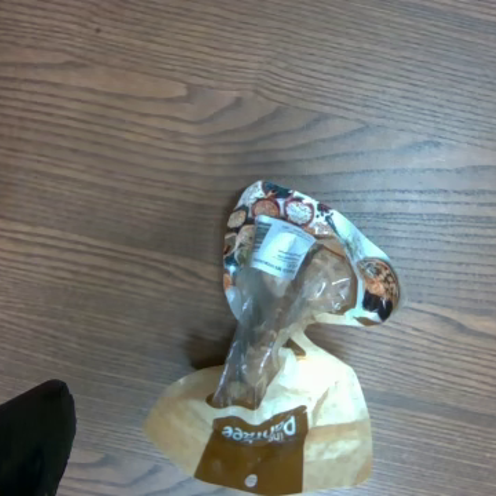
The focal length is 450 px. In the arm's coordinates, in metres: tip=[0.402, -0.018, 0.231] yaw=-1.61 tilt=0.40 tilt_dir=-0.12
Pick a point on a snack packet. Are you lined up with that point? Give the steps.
Snack packet: pixel (256, 422)
Where the gripper would land: (292, 285)
Error right in the picture ≈ -0.024 m
Error up in the picture ≈ -0.089 m
Picture right, in the arm's axes = (cos(yaw), sin(yaw)) = (cos(-1.61), sin(-1.61)) = (-0.039, -0.999)
Picture up, in the arm's axes = (-sin(yaw), cos(yaw)) = (0.999, -0.039)
Move = error right * picture right + error up * picture up = -0.024 * (-0.039, -0.999) + (-0.089) * (0.999, -0.039) = (-0.088, 0.027) m
Target = tip + move = (0.402, -0.018) + (-0.088, 0.027) = (0.314, 0.009) m
Length of the move = sqrt((-0.088)^2 + 0.027^2) = 0.092 m
Lined up (within 0.02 m)? 0.092 >= 0.02, so no
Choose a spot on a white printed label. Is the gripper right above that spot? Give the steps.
White printed label: pixel (281, 245)
Where the gripper would land: (292, 285)
Error right in the picture ≈ -0.007 m
Error up in the picture ≈ 0.025 m
Picture right, in the arm's axes = (cos(yaw), sin(yaw)) = (cos(-1.61), sin(-1.61)) = (-0.039, -0.999)
Picture up, in the arm's axes = (-sin(yaw), cos(yaw)) = (0.999, -0.039)
Move = error right * picture right + error up * picture up = -0.007 * (-0.039, -0.999) + 0.025 * (0.999, -0.039) = (0.025, 0.006) m
Target = tip + move = (0.402, -0.018) + (0.025, 0.006) = (0.427, -0.012) m
Length of the move = sqrt(0.025^2 + 0.006^2) = 0.026 m
Lined up (within 0.02 m)? 0.026 >= 0.02, so no
